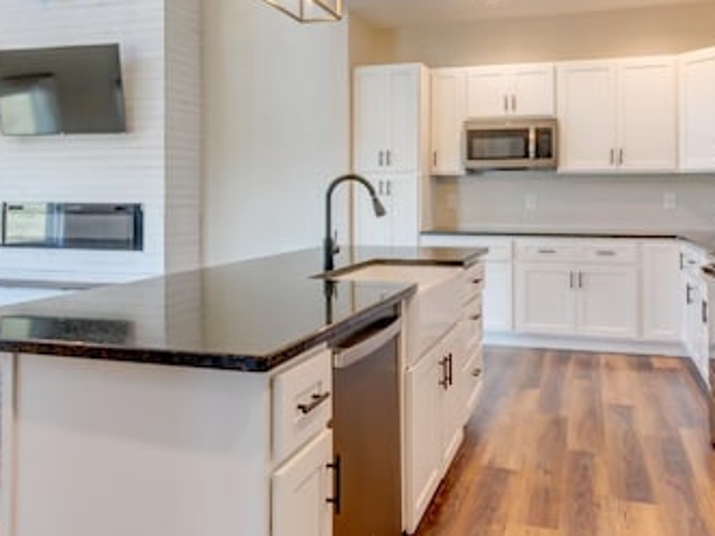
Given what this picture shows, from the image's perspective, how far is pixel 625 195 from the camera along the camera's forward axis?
523 centimetres

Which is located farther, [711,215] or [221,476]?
[711,215]

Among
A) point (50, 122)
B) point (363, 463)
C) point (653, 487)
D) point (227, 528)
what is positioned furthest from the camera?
point (50, 122)

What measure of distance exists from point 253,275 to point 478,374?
1.51 metres

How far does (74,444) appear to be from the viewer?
1.40m

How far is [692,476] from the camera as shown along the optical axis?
265 centimetres

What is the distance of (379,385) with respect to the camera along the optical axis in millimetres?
1844

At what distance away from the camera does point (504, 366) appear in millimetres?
4492

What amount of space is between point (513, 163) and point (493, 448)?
2.68 m

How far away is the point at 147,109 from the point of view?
227 inches

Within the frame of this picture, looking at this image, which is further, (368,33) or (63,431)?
(368,33)

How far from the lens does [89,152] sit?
19.9ft

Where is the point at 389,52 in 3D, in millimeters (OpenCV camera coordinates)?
(315, -2001, 5840)

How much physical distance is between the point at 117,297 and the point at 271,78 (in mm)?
4166

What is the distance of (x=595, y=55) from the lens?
5.19 m

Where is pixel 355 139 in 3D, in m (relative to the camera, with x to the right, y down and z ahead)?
(0.00, -1.08, 5.32)

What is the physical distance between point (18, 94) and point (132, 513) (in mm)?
5798

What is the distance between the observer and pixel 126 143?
232 inches

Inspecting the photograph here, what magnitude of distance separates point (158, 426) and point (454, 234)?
4.01 metres

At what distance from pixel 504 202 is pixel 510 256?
0.82 metres

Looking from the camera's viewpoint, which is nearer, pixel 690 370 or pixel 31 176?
pixel 690 370

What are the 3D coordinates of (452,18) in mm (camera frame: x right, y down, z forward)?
(842, -2189, 5442)

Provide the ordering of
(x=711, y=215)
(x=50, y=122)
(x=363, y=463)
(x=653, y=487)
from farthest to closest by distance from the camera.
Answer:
(x=50, y=122) → (x=711, y=215) → (x=653, y=487) → (x=363, y=463)
